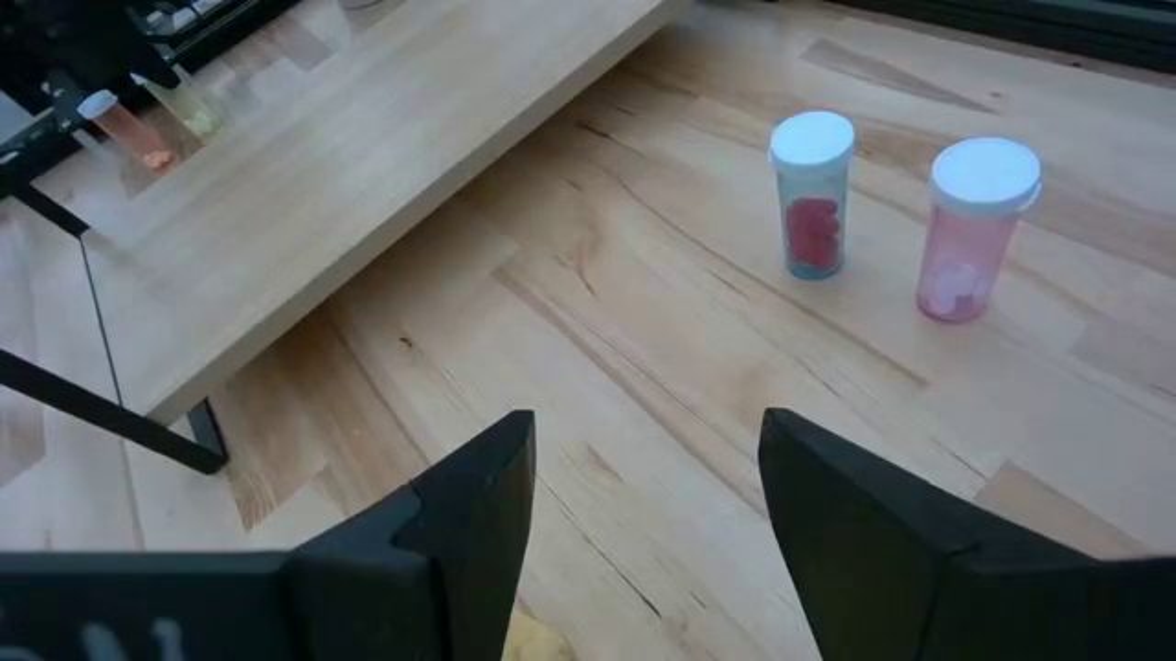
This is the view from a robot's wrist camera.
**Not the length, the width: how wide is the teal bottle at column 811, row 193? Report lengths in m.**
Around 0.022 meters across.

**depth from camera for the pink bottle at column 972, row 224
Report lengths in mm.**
About 173 millimeters from the camera.

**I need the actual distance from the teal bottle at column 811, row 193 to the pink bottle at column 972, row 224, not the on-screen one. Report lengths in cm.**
About 5.0 centimeters apart.

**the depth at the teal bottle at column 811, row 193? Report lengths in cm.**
I'd say 20.3 centimeters.

